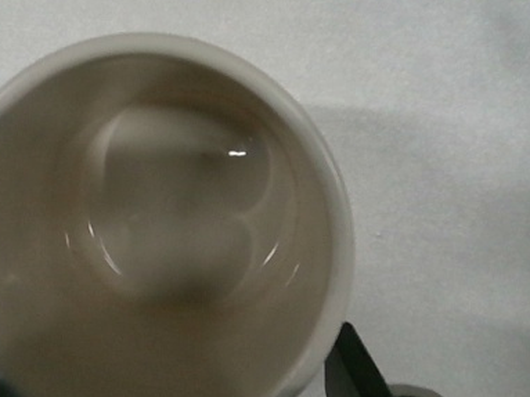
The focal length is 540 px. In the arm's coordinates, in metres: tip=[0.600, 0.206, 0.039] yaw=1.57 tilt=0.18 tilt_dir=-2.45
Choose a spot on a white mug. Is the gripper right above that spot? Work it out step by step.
White mug: pixel (147, 246)
Going straight down, the gripper lands at: (168, 332)
Error right in the picture ≈ -0.012 m
Error up in the picture ≈ 0.022 m
Picture right, in the arm's axes = (cos(yaw), sin(yaw)) = (cos(1.57), sin(1.57)) = (0.001, 1.000)
Picture up, in the arm's axes = (-sin(yaw), cos(yaw)) = (-1.000, 0.001)
Move = error right × picture right + error up × picture up = -0.012 × (0.001, 1.000) + 0.022 × (-1.000, 0.001) = (-0.022, -0.012) m
Goal = tip + move = (0.600, 0.206) + (-0.022, -0.012) = (0.578, 0.194) m
Distance to move = √((-0.022)² + (-0.012)²) = 0.025 m
Lined up (within 0.02 m)? 0.025 ≥ 0.02, so no
